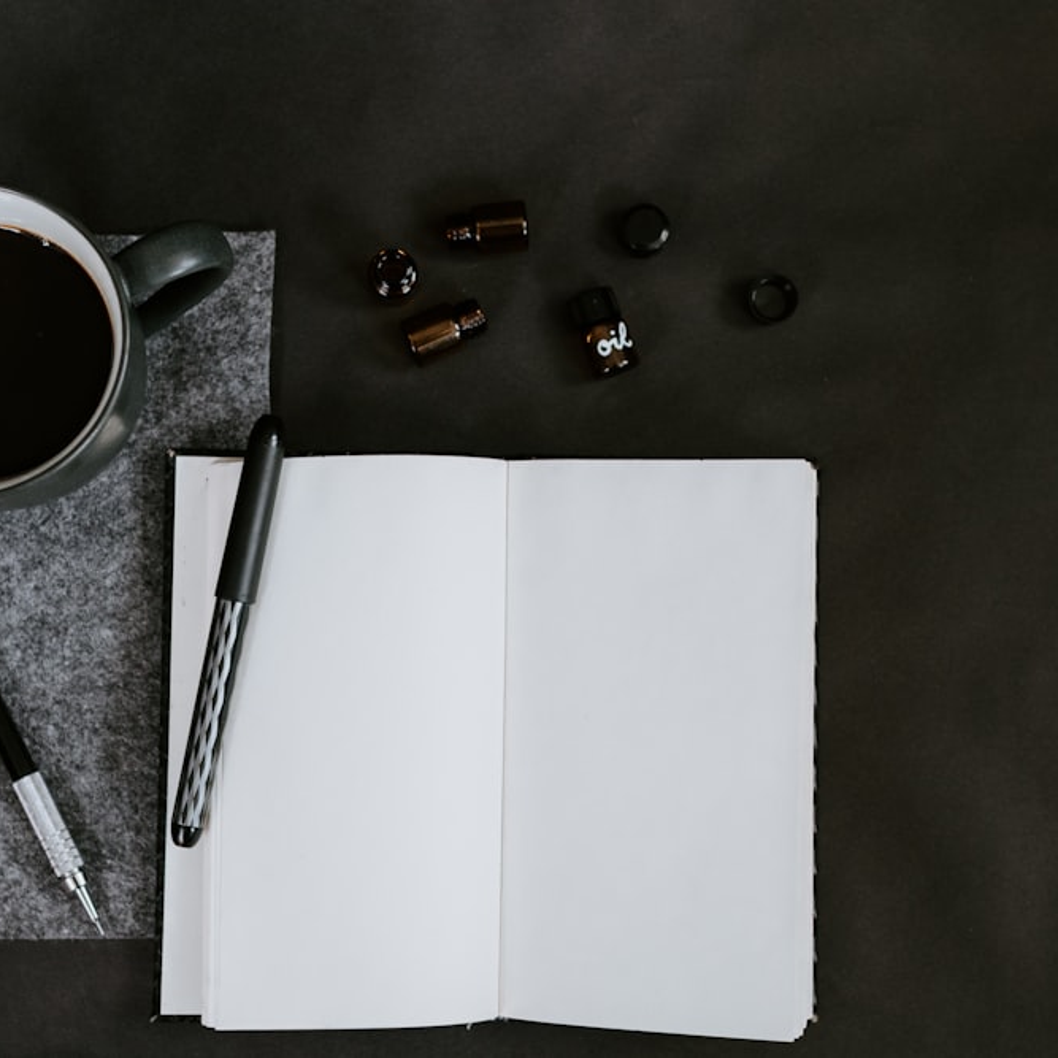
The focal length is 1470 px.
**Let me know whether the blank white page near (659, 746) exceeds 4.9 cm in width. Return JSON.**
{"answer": true}

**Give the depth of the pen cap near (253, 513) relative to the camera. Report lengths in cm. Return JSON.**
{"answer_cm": 45.8}

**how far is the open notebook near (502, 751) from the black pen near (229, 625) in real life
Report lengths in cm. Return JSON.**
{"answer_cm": 9.6}

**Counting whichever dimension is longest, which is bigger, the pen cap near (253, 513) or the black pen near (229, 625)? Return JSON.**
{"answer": "black pen"}

